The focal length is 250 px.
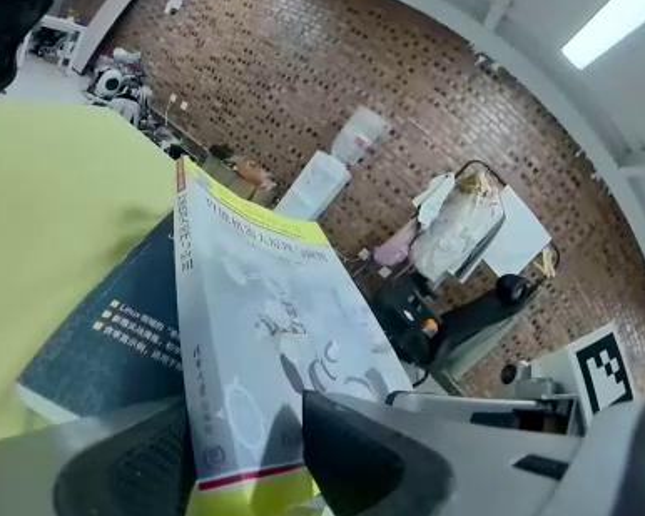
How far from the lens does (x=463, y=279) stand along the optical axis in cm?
170.5

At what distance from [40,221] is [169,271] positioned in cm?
11.8

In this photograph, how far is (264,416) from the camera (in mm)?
89

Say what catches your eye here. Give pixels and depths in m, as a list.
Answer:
- dark blue book [101,339]: 0.079 m

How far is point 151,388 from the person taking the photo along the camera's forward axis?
82 millimetres

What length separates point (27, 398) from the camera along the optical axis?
42 mm

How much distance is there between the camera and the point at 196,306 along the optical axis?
100 millimetres

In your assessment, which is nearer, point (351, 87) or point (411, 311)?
point (411, 311)

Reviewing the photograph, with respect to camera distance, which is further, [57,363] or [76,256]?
[76,256]

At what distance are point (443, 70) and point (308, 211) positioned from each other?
5.781 feet

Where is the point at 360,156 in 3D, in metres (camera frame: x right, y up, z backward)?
(0.336, 0.850, -2.117)

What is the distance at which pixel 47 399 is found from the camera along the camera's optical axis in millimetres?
47

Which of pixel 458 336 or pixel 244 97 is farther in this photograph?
pixel 244 97

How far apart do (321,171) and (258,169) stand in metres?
0.635

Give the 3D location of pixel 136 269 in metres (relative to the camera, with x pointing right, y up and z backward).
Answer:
(-0.107, -0.006, -0.120)

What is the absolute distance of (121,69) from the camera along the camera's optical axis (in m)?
2.148

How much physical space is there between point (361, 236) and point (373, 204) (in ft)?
1.010

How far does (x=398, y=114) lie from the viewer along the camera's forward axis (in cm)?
213.5
